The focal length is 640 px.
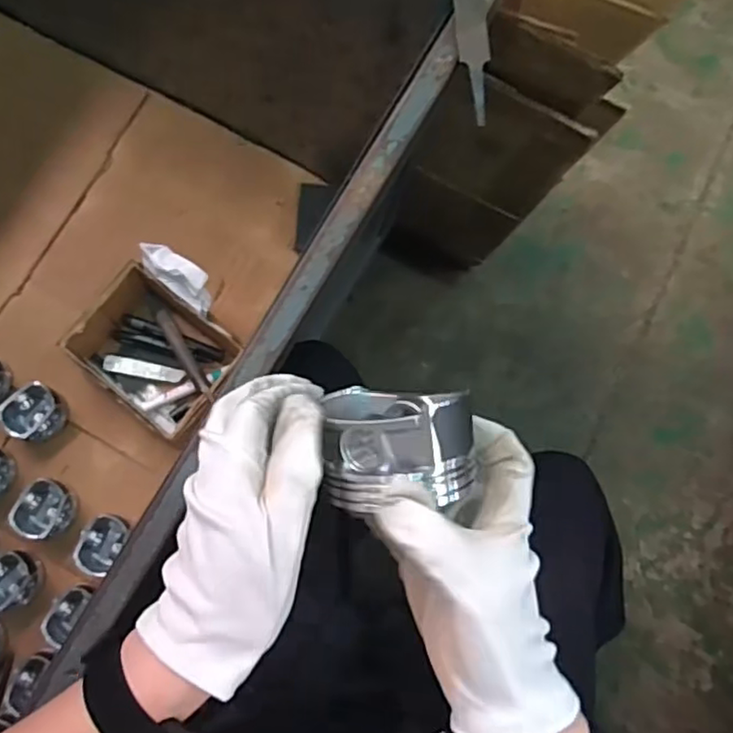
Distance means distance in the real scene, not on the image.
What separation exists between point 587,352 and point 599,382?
5.3 cm

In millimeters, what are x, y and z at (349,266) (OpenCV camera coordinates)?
(-32, -129, 882)

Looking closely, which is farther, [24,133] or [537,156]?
[24,133]

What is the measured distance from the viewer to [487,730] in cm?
28.7

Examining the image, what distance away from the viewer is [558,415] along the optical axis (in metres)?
1.104

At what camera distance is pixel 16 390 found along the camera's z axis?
808 mm

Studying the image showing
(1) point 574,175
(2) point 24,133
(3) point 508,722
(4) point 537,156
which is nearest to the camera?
(3) point 508,722

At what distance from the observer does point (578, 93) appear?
0.674 meters

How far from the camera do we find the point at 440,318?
1.203 m

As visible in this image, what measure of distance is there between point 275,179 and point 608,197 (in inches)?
24.61

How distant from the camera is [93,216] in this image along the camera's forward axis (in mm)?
900

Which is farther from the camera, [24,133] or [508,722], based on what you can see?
[24,133]

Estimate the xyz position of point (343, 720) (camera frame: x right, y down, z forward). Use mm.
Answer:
(-19, 250, 435)

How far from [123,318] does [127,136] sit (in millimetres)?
288

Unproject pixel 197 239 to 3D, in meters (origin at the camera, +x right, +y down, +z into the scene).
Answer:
(-0.251, -0.180, 0.912)

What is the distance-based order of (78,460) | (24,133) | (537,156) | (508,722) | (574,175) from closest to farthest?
(508,722) < (537,156) < (78,460) < (24,133) < (574,175)

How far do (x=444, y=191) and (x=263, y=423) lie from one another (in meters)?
0.614

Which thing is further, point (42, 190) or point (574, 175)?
point (574, 175)

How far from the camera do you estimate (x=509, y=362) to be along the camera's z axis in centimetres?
115.6

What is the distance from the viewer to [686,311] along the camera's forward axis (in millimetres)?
1203

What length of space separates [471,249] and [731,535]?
25.45 inches

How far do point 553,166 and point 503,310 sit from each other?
0.492 meters

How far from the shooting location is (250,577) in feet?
0.869
